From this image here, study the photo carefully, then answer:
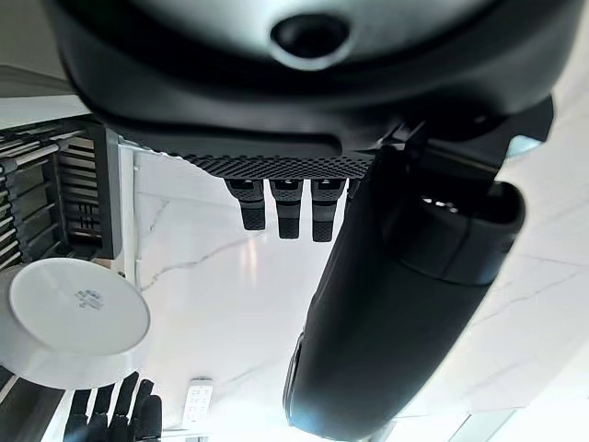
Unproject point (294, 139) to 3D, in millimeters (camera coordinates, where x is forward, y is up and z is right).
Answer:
(65, 22, -3)

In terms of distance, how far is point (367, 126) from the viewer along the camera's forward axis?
6.1 cm

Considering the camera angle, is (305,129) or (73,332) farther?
(73,332)

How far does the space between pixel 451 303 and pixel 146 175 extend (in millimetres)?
646

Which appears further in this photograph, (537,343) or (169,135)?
(537,343)

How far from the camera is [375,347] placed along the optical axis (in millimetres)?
73

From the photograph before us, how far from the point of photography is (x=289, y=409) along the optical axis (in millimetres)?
99

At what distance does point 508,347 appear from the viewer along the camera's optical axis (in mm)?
1040

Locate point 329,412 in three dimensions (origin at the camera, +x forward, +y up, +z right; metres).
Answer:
(0.086, -0.055, 0.007)

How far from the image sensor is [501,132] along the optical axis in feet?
0.18

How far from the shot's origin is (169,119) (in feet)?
0.20

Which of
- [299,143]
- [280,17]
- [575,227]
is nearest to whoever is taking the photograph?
[280,17]

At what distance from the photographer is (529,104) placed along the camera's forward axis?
5.5 cm

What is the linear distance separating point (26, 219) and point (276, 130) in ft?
1.49

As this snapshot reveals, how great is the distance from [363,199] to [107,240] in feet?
1.78

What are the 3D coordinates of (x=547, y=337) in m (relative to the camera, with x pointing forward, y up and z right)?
(1.069, -0.399, 0.909)

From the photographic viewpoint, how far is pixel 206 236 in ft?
2.24

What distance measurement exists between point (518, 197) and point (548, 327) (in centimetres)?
134.8

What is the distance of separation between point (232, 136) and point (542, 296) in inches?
48.20

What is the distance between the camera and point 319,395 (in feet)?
0.28

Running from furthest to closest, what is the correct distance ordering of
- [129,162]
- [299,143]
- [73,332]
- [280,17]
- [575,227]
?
[575,227]
[129,162]
[73,332]
[299,143]
[280,17]

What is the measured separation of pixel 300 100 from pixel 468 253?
0.04m
